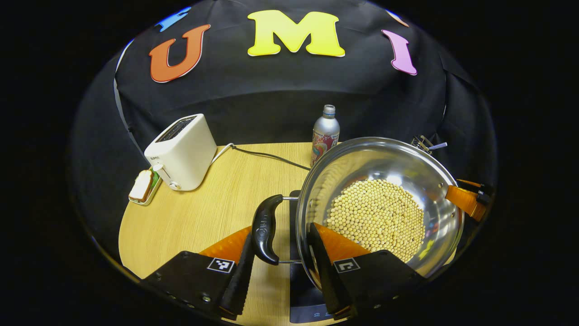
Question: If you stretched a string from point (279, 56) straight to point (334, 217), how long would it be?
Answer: 54.7cm

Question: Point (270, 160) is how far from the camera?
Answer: 42.0cm

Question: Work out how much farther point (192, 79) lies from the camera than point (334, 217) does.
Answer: 18.1cm

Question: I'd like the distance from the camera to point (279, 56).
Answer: 36.2cm

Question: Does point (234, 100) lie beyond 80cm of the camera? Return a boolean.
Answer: False

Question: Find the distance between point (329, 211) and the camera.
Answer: 18.8cm

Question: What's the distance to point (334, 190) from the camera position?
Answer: 20.1cm

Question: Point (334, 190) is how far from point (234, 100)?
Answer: 49.0cm

